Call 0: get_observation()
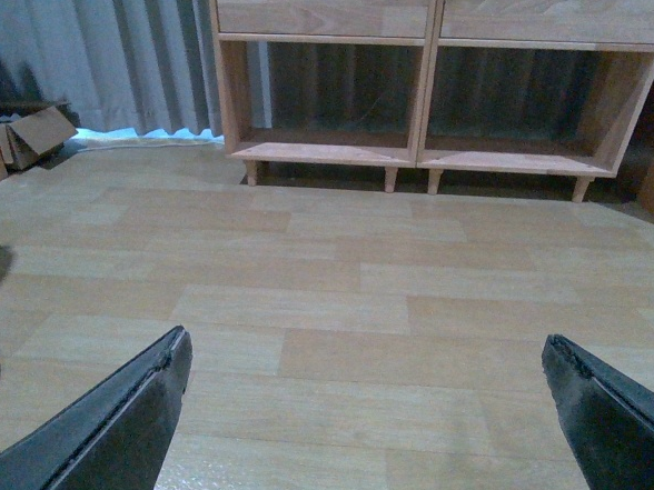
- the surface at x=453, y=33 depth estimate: 117.1cm
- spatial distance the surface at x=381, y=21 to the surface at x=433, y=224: 55.2cm
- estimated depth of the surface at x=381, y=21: 115.8cm
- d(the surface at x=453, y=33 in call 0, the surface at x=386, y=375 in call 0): 91.1cm
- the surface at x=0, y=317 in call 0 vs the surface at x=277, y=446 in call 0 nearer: The surface at x=277, y=446 in call 0
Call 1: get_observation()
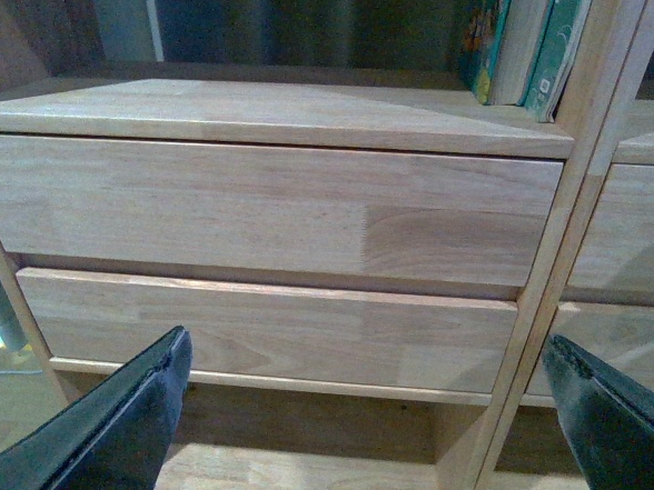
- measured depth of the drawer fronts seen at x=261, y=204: 42.3cm
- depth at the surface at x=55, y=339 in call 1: 55.4cm
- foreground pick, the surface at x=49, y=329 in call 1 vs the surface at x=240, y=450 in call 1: The surface at x=49, y=329 in call 1
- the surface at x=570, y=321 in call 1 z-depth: 46.5cm
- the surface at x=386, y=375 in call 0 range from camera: 76.7cm
